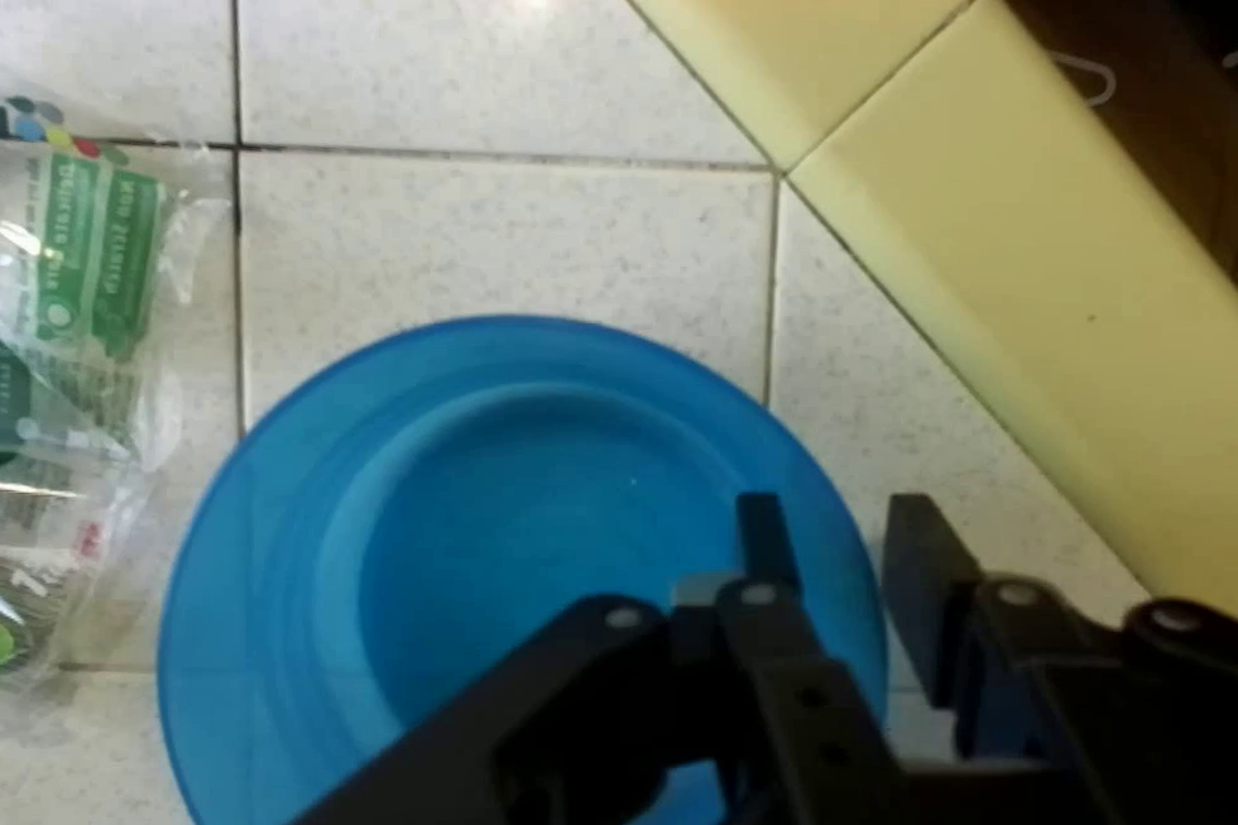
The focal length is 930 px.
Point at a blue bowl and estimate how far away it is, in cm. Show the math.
Position in the image: (502, 469)
Edge pixels: (158, 657), (823, 475)
Size in the image = sqrt((823 - 158)^2 + (657 - 475)^2) = 689 px
True size ≈ 12.6 cm
Depth = focal length * true size / size in the image = 930 * 12.6 / 689 = 17.0 cm
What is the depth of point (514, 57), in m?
0.185
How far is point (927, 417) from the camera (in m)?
0.196
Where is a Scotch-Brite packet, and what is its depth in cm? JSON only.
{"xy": [25, 241], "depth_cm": 17.7}
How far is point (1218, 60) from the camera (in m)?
1.040
